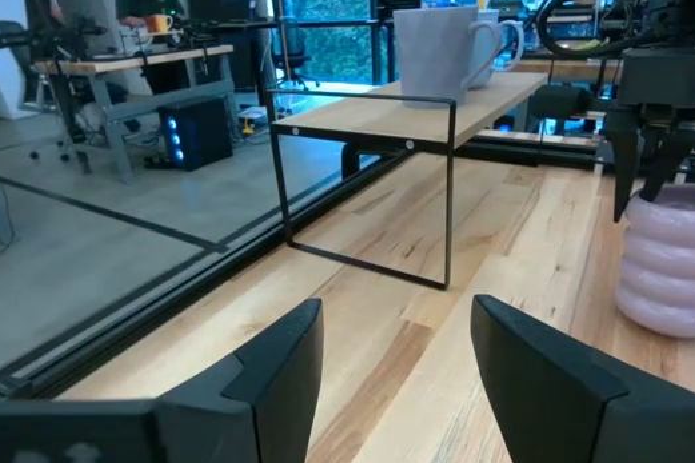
Query: Checking: how far is the lilac mug at pixel (684, 256) from my camera right now in mm?
Result: roughly 312 mm
Query: Give the lateral move that would center the gripper on the lilac mug at pixel (684, 256). Use mm.
Result: right 229 mm
